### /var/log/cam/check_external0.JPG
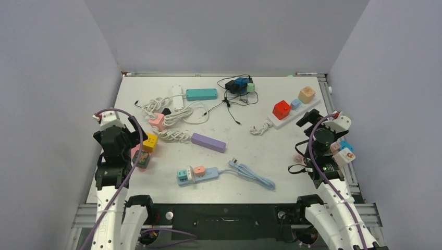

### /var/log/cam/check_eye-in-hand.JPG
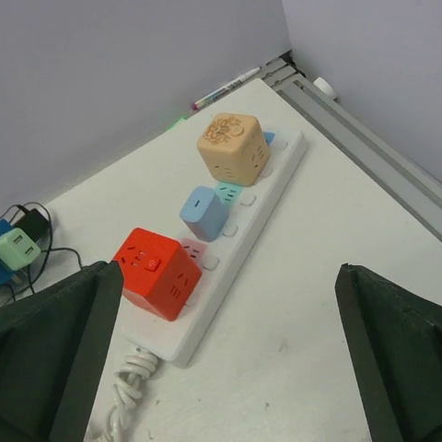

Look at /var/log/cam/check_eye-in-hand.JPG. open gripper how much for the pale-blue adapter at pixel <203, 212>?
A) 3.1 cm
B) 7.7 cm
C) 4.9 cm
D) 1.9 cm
C) 4.9 cm
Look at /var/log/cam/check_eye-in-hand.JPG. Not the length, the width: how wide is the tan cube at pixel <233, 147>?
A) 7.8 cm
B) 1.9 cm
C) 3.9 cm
A) 7.8 cm
